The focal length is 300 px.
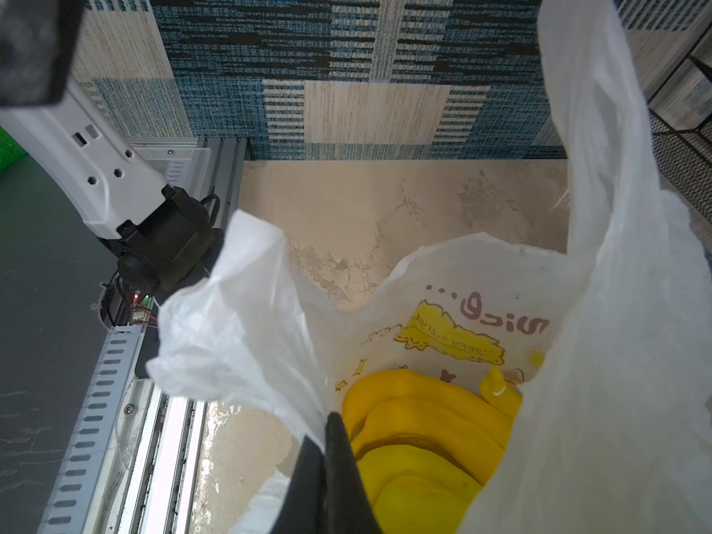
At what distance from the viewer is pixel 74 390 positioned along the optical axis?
29.7cm

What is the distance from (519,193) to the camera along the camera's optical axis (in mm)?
557

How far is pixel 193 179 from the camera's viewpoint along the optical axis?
486 mm

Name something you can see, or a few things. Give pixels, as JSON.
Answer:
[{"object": "plastic bag", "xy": [625, 324]}, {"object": "banana", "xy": [425, 430]}]

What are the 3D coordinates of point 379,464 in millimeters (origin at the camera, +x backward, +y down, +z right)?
(-235, 142, 17)

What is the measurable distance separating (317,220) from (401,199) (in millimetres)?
150

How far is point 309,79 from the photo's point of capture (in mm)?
498

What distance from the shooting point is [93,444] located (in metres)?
0.28

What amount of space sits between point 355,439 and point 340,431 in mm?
204

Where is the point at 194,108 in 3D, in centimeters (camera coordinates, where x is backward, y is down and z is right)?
(-50.7, -26.5, -29.1)

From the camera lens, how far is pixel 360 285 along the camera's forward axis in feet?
1.36

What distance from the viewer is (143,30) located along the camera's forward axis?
0.41 meters

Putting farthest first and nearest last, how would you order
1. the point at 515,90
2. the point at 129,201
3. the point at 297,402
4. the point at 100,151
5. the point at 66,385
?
the point at 515,90 → the point at 66,385 → the point at 129,201 → the point at 100,151 → the point at 297,402

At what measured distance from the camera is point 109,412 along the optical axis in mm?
292

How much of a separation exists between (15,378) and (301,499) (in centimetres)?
43.6

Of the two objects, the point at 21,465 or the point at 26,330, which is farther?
the point at 26,330

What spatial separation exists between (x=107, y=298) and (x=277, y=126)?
15.25 inches
